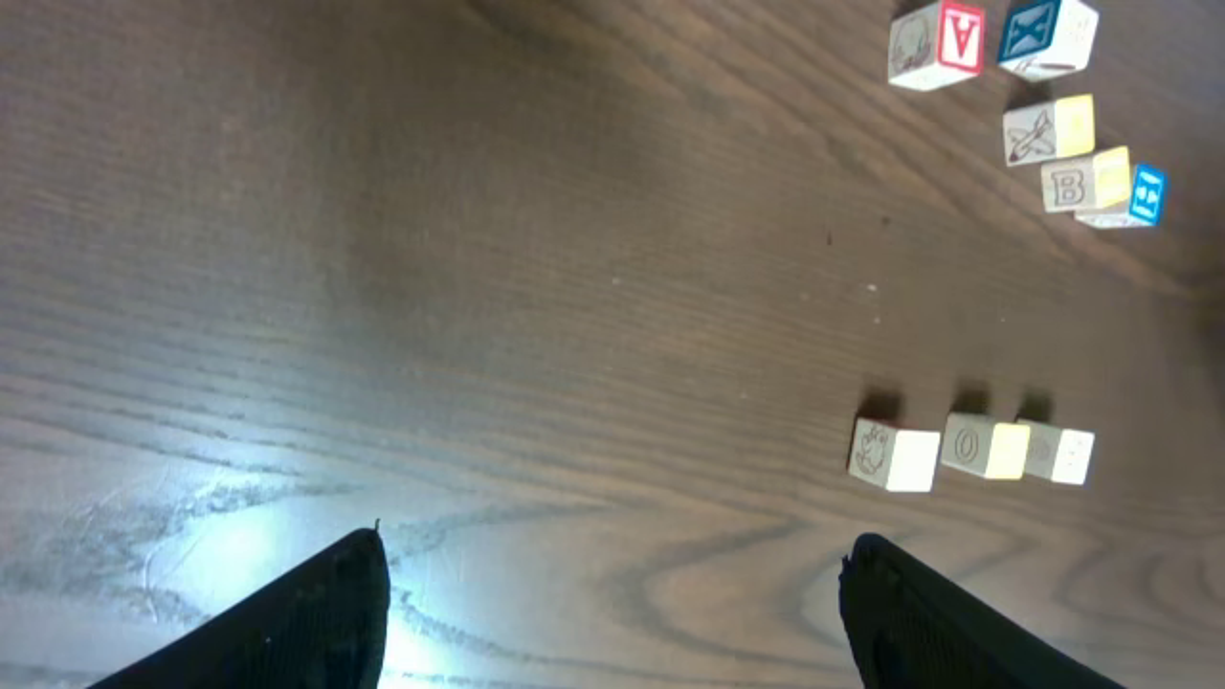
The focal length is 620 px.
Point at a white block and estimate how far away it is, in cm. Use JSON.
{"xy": [1061, 446], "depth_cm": 35.4}
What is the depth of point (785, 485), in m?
0.316
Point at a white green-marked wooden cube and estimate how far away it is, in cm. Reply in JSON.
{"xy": [894, 452], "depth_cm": 30.3}
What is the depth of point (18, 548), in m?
0.198
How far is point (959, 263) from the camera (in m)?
0.347
